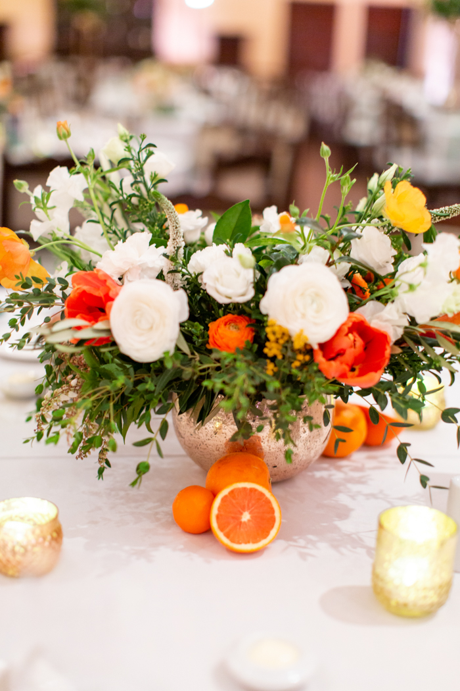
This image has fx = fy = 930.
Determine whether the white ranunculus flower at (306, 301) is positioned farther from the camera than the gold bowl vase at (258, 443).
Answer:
no
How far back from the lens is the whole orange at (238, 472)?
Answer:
101.7 centimeters
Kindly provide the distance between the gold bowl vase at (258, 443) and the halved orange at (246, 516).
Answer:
11.0 centimeters
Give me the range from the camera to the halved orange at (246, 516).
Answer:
98.6 centimeters
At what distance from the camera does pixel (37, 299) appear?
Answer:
106.5 centimeters
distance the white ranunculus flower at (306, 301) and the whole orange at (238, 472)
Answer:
22.7 centimeters
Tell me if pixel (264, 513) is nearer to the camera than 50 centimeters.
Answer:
no
